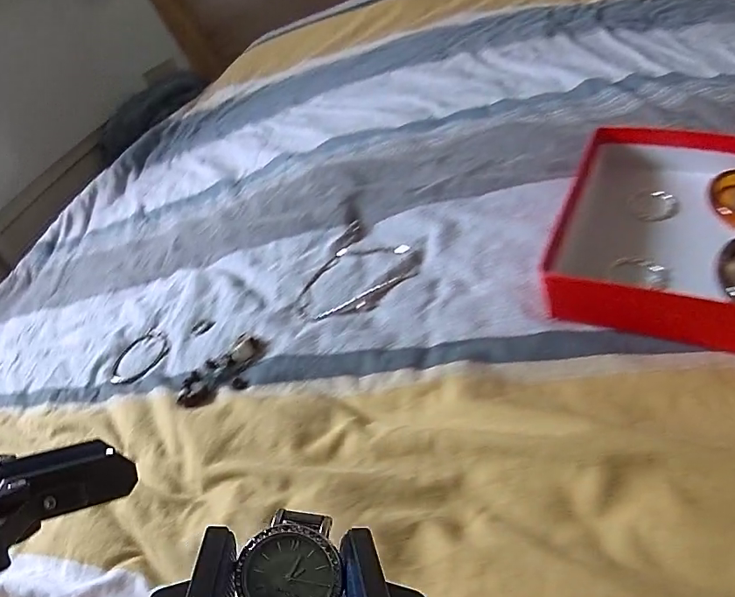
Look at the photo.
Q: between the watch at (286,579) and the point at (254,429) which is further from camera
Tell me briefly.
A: The point at (254,429), by depth.
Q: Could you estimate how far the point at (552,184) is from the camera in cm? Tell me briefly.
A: 45.0 centimetres, roughly.
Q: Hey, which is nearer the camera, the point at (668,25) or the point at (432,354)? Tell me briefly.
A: I'd say the point at (432,354).
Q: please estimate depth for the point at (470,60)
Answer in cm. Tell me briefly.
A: Its depth is about 87.6 centimetres.
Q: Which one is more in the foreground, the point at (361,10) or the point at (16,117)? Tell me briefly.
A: The point at (361,10) is in front.
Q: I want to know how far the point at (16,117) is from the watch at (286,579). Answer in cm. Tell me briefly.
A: They're about 215.0 centimetres apart.
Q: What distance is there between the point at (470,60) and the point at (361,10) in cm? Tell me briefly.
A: About 70.1 centimetres, straight-line.
